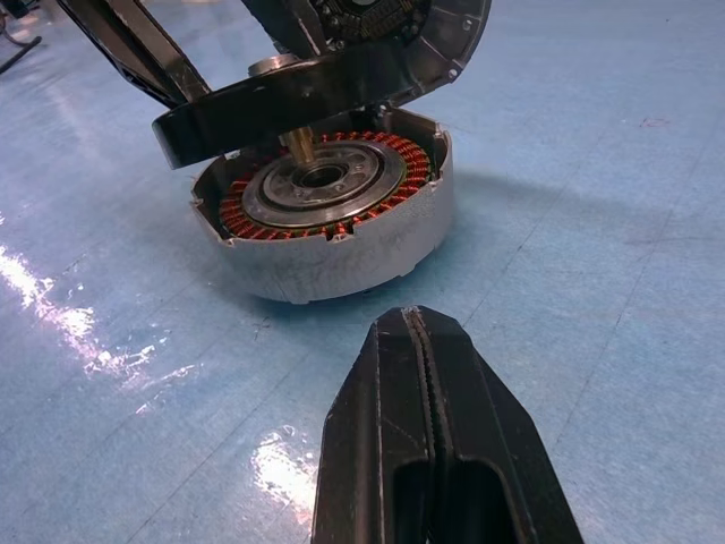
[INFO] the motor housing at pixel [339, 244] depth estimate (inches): 5.2
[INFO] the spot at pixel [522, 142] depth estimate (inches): 8.3
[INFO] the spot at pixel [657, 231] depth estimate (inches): 6.0
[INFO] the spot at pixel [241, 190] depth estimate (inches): 7.0
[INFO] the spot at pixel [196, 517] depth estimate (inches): 4.5
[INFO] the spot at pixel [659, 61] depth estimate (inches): 9.5
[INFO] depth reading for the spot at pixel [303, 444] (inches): 4.9
